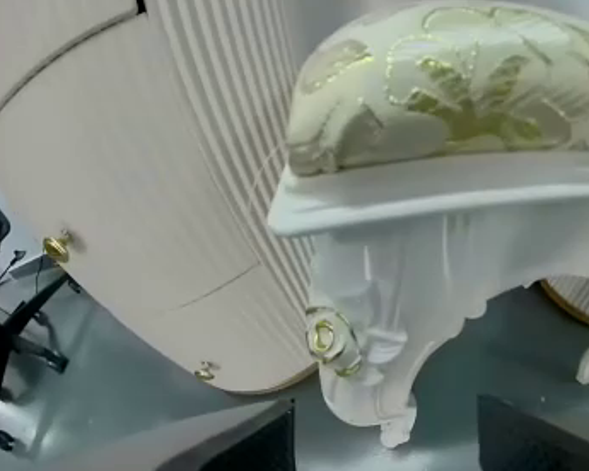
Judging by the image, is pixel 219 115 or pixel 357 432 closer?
pixel 219 115

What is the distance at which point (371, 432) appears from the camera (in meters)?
0.299

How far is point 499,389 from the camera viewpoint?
0.855 feet

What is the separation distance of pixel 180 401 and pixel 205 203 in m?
0.451

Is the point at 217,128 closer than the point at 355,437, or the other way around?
the point at 217,128

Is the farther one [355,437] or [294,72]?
[355,437]

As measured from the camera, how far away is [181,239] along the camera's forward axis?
22.8 cm

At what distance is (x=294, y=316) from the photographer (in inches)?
12.22

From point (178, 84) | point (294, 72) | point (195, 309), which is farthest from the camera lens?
point (195, 309)

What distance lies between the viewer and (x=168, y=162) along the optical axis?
19.5cm

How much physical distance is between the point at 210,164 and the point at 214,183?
15mm

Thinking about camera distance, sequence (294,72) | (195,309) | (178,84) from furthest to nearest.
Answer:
(195,309), (294,72), (178,84)

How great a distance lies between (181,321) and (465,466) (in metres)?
0.409

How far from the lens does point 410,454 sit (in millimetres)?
255

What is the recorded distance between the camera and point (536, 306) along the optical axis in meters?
0.322

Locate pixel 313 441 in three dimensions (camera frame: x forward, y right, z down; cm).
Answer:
(32.5, 0.7, 30.8)

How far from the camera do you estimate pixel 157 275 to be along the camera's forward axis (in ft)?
0.797

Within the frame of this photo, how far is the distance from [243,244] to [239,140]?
0.296 ft

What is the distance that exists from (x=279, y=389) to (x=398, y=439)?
21.6 centimetres

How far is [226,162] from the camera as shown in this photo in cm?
21.0

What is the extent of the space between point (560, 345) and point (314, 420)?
44.7cm

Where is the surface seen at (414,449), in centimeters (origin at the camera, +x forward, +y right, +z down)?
(25.8, 14.6, 30.2)

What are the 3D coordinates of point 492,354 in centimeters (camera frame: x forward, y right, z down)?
(30.4, 31.2, 19.2)
